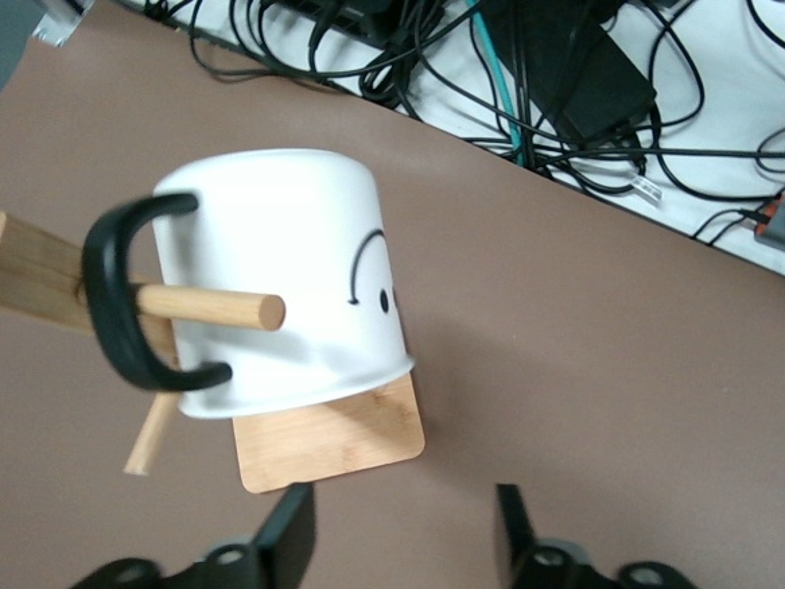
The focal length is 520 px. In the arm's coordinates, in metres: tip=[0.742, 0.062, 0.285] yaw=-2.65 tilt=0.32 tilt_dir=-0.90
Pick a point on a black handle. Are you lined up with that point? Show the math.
Black handle: pixel (121, 337)
Where the gripper would land: (445, 479)
Gap right in the image ≈ -0.078 m
Gap up in the image ≈ 0.057 m
Image right, in the arm's axes = (cos(yaw), sin(yaw)) = (cos(-2.65), sin(-2.65)) = (-0.882, -0.472)
Image up, in the arm's axes = (-sin(yaw), cos(yaw)) = (0.472, -0.882)
Move = gap right * image right + gap up * image up = -0.078 * (-0.882, -0.472) + 0.057 * (0.472, -0.882) = (0.096, -0.013) m
New position = tip + move = (0.742, 0.062) + (0.096, -0.013) = (0.838, 0.049) m
Length of the move = sqrt(0.096^2 + (-0.013)^2) = 0.097 m
Lined up (within 0.02 m)? 0.097 >= 0.02, so no
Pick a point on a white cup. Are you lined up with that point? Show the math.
White cup: pixel (286, 223)
Where the gripper would land: (445, 479)
Gap right in the image ≈ -0.038 m
Gap up in the image ≈ 0.100 m
Image right, in the arm's axes = (cos(yaw), sin(yaw)) = (cos(-2.65), sin(-2.65)) = (-0.882, -0.472)
Image up, in the arm's axes = (-sin(yaw), cos(yaw)) = (0.472, -0.882)
Move = gap right * image right + gap up * image up = -0.038 * (-0.882, -0.472) + 0.100 * (0.472, -0.882) = (0.081, -0.070) m
New position = tip + move = (0.742, 0.062) + (0.081, -0.070) = (0.823, -0.008) m
Length of the move = sqrt(0.081^2 + (-0.070)^2) = 0.107 m
Lined up (within 0.02 m)? 0.107 >= 0.02, so no
